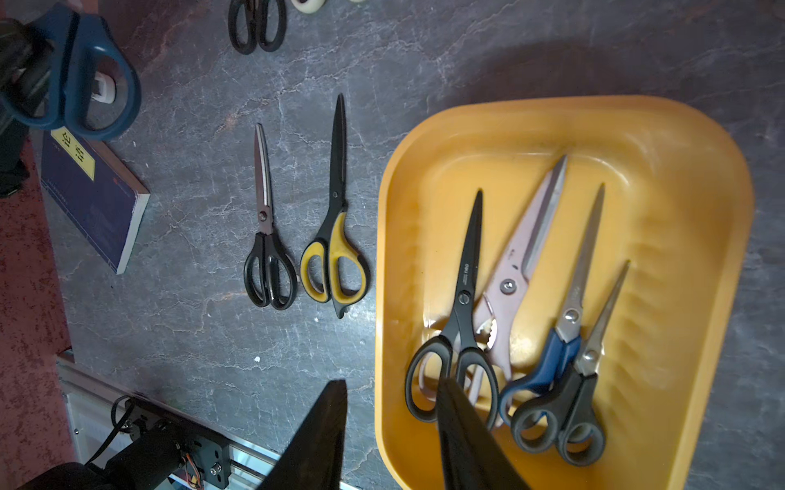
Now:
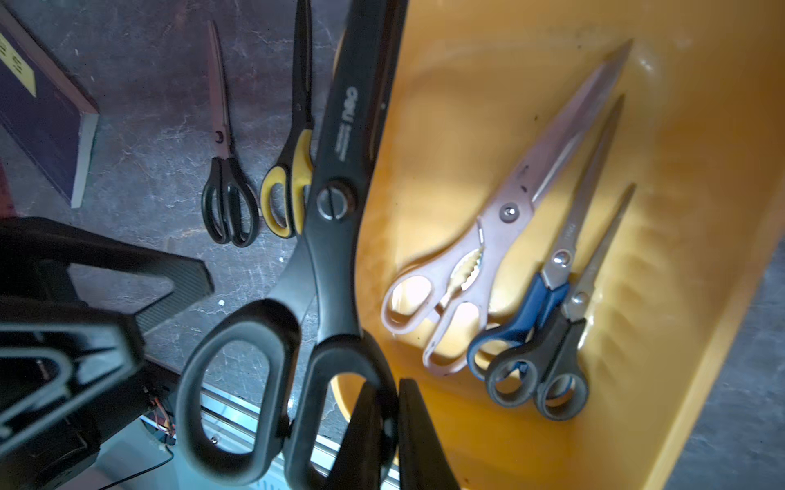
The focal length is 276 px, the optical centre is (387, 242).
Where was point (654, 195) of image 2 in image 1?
[638, 269]
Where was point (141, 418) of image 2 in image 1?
[170, 476]
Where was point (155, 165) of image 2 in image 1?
[199, 237]
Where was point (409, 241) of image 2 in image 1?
[434, 304]
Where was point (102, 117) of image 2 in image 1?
[152, 197]
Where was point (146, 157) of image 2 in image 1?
[191, 230]
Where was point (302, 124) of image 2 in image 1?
[339, 208]
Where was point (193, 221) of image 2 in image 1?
[233, 286]
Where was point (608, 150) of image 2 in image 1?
[597, 232]
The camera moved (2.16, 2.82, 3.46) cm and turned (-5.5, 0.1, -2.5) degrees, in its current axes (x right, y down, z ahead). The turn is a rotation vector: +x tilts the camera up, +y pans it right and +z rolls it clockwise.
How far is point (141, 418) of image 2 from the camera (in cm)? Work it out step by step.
In image 1: (170, 476)
Lens distortion: small, but non-square pixels can throw off triangulation
Estimated depth ~ 36.2 cm
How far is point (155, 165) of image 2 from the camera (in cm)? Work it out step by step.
In image 1: (199, 237)
Lens distortion: small
With the camera's turn undone = (199, 237) rotated by (5.5, -0.1, 2.5) degrees = (198, 202)
Parallax in x = 198 - 155 = 43 px
Pixels from centre = 198 - 387 = -189 px
Depth = (focal length * move right - pixels from centre * move ahead) / parallax = (276 * 2.16 - (-189) * 3.46) / 43 = (596.16 - (-653.94)) / 43 = 1250.1 / 43 = 29.1 cm
